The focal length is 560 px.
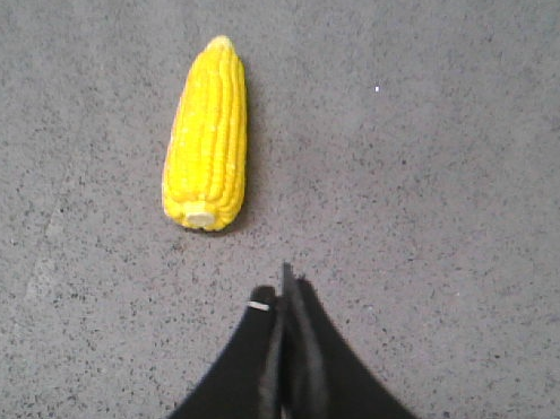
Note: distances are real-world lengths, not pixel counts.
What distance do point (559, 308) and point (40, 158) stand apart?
34.9cm

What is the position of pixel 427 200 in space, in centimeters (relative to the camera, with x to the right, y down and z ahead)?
(9.8, -0.6, 37.5)

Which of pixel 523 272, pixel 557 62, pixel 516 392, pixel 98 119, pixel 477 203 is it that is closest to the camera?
pixel 516 392

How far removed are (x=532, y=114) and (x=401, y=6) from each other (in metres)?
0.170

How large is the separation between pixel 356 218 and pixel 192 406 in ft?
0.977

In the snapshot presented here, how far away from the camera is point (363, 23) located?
0.500m

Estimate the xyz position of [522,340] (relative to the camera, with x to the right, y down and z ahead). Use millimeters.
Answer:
(133, 72, 316)

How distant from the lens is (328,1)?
0.523 m

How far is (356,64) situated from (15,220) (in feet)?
0.942

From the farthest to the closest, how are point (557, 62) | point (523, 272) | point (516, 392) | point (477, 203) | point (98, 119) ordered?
point (557, 62) → point (98, 119) → point (477, 203) → point (523, 272) → point (516, 392)

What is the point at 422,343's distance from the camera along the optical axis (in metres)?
0.314

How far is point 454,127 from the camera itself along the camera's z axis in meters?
0.418

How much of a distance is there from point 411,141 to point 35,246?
266 mm

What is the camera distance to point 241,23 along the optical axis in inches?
19.64

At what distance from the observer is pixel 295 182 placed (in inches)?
15.09

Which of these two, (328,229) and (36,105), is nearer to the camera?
(328,229)

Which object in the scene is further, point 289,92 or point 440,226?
point 289,92

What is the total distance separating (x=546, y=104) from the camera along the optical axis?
43.4 cm

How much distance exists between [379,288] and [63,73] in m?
0.307

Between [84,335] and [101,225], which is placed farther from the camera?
[101,225]

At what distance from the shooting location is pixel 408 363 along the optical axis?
1.008 ft

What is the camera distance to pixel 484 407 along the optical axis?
0.965 ft

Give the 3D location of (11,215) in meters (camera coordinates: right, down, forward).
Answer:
(-0.174, 0.003, 0.363)
